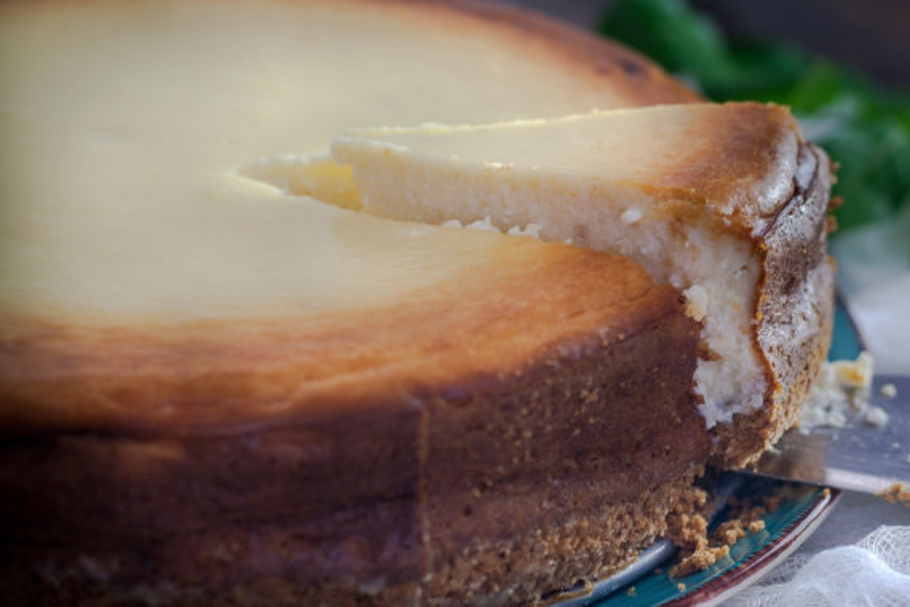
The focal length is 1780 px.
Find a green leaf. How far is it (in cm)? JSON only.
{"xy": [666, 31], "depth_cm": 51.1}
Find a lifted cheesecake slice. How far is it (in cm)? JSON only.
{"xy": [647, 214], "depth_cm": 32.3}
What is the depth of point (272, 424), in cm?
28.5
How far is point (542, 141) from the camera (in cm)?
34.4
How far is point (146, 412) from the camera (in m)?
0.285
